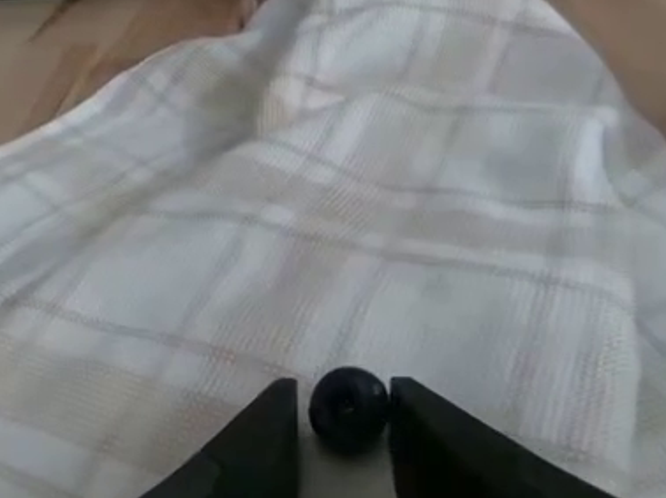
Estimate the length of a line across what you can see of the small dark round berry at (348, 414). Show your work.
True size ≈ 1.6 cm
Edge pixels: (348, 368), (348, 454)
Size in the image = 454 - 368 = 86 px
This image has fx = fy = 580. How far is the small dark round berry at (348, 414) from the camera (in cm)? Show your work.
Depth = focal length × true size / size in the image = 580 × 1.6 / 86 = 10.8 cm
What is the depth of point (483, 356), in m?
0.115
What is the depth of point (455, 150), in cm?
17.7
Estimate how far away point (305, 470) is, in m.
0.104
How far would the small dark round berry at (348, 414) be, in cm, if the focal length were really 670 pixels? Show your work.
Depth = focal length × true size / size in the image = 670 × 1.6 / 86 = 12.5 cm
